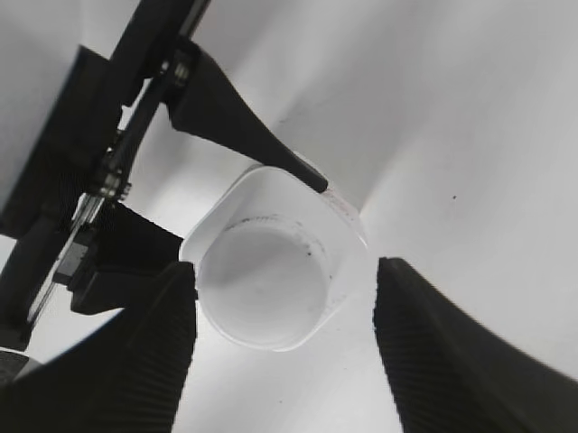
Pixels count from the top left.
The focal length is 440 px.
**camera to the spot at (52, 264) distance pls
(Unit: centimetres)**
approx. 16.0 cm

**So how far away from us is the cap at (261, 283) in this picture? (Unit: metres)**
approx. 0.131 m

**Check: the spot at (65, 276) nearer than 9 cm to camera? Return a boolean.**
false

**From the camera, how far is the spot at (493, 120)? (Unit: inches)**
approx. 9.1 in

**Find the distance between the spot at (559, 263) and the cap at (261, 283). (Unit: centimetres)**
approx. 19.3 cm

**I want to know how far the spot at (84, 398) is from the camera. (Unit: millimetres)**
approx. 63 mm

